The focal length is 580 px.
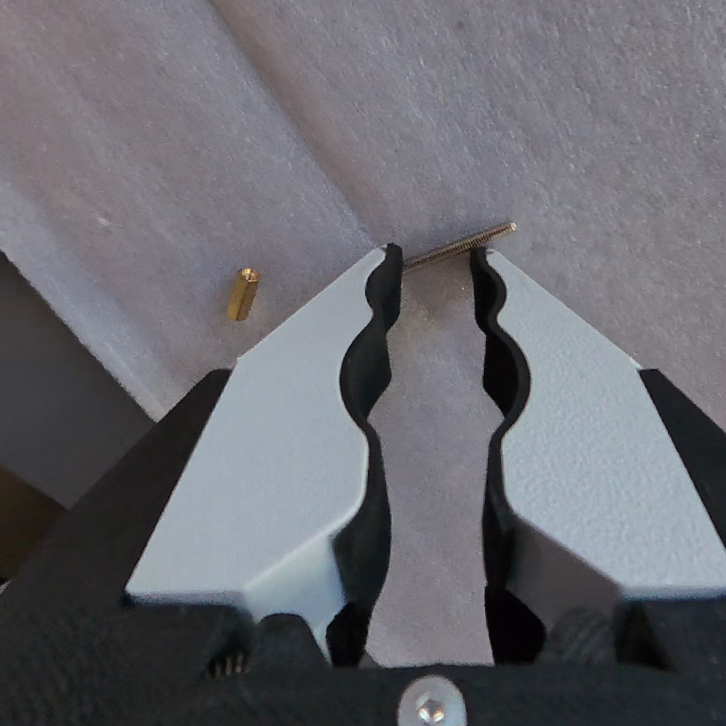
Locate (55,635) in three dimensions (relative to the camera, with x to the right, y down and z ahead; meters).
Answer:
(-0.030, 0.027, 0.068)

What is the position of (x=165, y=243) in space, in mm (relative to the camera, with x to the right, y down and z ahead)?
(-56, -36, 178)

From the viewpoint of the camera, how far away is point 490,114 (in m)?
0.129

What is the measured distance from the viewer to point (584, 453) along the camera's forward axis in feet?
0.257

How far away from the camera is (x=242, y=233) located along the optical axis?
0.168 m

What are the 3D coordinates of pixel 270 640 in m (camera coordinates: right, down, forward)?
(-0.009, 0.027, 0.064)

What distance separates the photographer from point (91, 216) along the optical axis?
181 mm

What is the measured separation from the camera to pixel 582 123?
0.123 meters

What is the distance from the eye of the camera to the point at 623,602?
0.205 feet

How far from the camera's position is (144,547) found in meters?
0.075

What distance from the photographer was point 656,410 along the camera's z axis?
0.083 m

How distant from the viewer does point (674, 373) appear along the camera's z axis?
14.9 cm
